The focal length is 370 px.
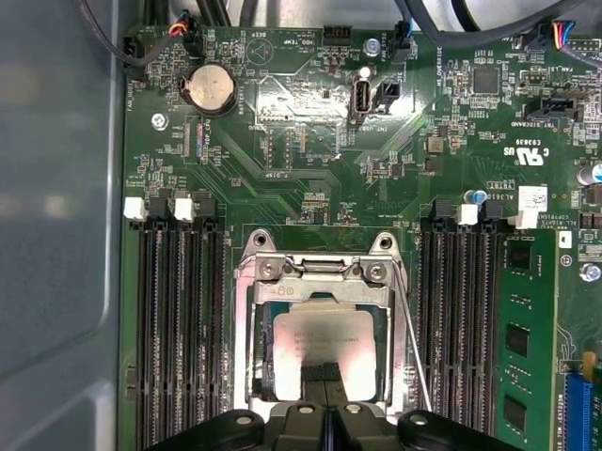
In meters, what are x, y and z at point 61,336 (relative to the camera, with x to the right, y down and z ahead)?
(-0.084, 0.038, 0.130)

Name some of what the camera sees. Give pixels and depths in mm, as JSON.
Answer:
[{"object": "cpu cover", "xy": [261, 337], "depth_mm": 164}, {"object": "lever", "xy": [411, 337], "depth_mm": 164}]

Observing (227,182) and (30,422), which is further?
(227,182)

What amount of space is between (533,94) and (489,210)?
6.4 cm

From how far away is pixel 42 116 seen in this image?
119 millimetres

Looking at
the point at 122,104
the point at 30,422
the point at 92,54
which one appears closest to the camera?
the point at 30,422

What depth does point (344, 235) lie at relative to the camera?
0.546 feet

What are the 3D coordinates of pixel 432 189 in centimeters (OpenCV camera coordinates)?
(6.0, -1.8, 16.7)

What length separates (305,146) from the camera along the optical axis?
16.7cm

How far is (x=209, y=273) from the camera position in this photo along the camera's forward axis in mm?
164

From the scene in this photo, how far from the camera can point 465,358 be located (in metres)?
0.163

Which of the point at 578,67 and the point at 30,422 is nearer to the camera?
the point at 30,422

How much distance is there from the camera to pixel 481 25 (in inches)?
7.09

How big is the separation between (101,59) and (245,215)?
0.087 meters

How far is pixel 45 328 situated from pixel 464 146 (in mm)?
178

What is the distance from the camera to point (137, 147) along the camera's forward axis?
167 millimetres

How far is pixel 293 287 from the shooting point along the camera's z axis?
0.525 feet
